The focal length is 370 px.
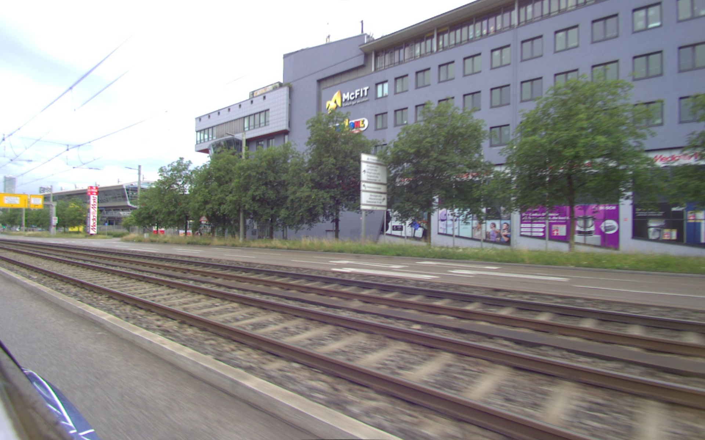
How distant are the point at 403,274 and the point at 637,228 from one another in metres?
24.6

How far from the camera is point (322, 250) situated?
25.8 meters

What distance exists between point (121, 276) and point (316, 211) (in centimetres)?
1663

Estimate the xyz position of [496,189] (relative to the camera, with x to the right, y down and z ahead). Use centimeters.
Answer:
(875, -168, 2147)

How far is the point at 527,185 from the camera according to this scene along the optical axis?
19893mm

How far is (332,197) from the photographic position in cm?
2897

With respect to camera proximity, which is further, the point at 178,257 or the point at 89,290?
the point at 178,257

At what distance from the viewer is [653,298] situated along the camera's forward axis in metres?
7.88

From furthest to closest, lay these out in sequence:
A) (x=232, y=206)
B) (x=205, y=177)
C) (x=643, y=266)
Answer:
(x=205, y=177) → (x=232, y=206) → (x=643, y=266)

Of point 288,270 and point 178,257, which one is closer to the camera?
point 288,270

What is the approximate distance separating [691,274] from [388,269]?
11.1 meters

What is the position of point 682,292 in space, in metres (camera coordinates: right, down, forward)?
(8.24, 1.77, 8.99)

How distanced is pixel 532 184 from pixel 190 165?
40261mm

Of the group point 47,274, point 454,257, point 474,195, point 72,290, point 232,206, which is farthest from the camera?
point 232,206

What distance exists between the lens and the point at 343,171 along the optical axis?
28.2 meters

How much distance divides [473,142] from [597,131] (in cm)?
665

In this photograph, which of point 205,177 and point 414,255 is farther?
point 205,177

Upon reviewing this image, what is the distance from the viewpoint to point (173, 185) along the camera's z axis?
4617 centimetres

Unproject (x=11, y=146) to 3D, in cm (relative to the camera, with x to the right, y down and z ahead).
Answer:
(-1985, -417, 2166)

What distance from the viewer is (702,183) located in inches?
591

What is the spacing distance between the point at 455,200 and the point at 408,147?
4554 mm

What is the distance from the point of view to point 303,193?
2751cm

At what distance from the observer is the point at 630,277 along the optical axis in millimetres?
12684
